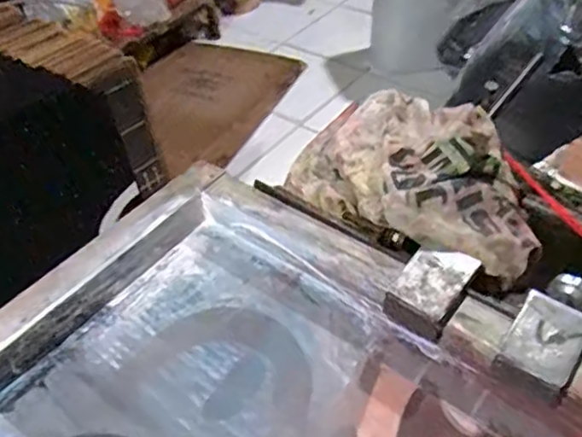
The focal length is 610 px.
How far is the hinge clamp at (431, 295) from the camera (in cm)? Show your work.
Edge pixels: (460, 252), (410, 330)
Actual span ~ 7.9 cm
Apparent span = sqrt((460 - 410)**2 + (330 - 252)**2) = 93 px
Depth = focal length * actual span / apparent span = 610 * 7.9 / 93 = 51.8 cm
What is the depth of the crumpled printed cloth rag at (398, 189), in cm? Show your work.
Edge pixels: (307, 144), (541, 254)
Actual span ~ 26.6 cm
Apparent span = sqrt((541 - 307)**2 + (254 - 144)**2) = 259 px
Depth = focal length * actual span / apparent span = 610 * 26.6 / 259 = 62.6 cm
